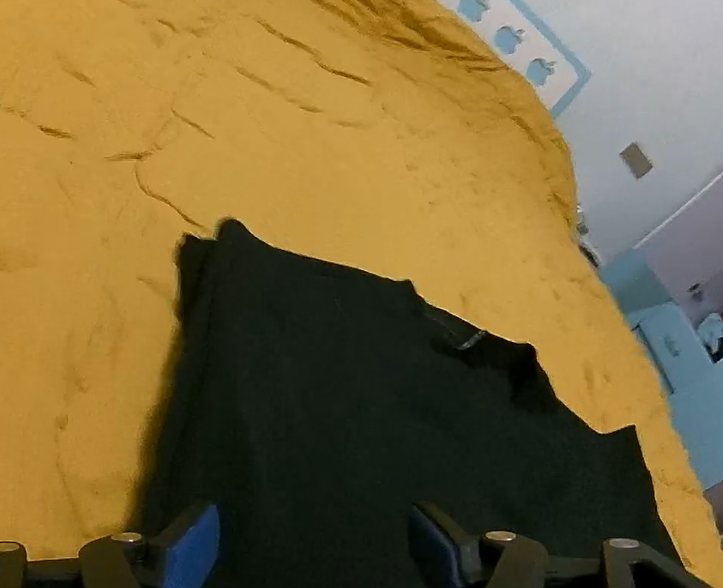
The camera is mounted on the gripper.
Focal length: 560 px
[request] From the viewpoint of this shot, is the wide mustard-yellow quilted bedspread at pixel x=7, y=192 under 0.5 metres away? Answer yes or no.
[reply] yes
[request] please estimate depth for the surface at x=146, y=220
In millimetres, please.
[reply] roughly 310 millimetres
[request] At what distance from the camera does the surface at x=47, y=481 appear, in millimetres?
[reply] roughly 160 millimetres
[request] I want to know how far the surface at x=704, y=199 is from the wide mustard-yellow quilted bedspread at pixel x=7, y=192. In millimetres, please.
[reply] roughly 2119 millimetres
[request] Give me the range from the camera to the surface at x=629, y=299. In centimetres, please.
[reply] roughly 217 centimetres
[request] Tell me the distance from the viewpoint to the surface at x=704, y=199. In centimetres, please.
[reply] roughly 177 centimetres
